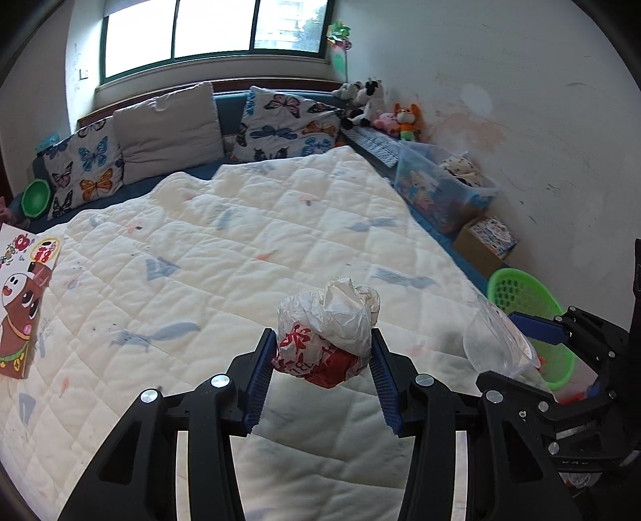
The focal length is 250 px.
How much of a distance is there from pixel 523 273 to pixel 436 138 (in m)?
0.996

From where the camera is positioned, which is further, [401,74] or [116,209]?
[401,74]

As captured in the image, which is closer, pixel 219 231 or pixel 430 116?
pixel 219 231

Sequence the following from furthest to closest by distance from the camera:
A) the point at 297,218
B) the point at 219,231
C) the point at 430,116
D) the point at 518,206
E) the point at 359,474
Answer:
the point at 430,116
the point at 518,206
the point at 297,218
the point at 219,231
the point at 359,474

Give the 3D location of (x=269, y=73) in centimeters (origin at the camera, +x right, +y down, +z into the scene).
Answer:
(-41.2, -164.9, 152.0)

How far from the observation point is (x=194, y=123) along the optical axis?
1.003 metres

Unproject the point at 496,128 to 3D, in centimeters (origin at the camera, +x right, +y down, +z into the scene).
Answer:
(77.7, -63.6, 73.2)

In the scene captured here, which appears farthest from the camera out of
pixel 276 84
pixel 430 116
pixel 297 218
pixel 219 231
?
pixel 276 84

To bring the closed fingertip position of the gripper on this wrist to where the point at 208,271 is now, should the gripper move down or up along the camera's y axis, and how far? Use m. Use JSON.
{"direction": "up", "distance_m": 0.036}

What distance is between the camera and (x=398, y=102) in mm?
1197

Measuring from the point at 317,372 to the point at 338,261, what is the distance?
206 millimetres

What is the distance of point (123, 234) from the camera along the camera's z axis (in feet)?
0.902

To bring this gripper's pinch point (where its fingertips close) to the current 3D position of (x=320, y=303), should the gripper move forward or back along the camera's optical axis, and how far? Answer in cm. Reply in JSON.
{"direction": "back", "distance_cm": 2.6}

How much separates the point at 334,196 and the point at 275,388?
308mm

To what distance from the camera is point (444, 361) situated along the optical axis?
218 mm

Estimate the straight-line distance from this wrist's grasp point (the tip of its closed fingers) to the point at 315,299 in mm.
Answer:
33

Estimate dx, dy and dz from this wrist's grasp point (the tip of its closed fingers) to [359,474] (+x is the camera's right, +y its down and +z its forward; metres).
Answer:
(0.031, 0.120, 0.010)

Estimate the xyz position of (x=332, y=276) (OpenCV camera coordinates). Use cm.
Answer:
(1.5, 0.4, 27.6)

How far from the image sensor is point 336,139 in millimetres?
1385

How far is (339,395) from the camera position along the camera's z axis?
7.36 inches

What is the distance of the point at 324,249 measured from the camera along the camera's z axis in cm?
30.5

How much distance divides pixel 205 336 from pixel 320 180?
32.5cm

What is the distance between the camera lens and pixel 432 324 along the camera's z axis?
0.812 ft

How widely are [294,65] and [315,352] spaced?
90.94 inches

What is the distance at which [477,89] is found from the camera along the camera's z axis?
28.33 inches

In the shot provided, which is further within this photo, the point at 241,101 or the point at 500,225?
the point at 241,101

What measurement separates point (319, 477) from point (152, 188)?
1.301 metres
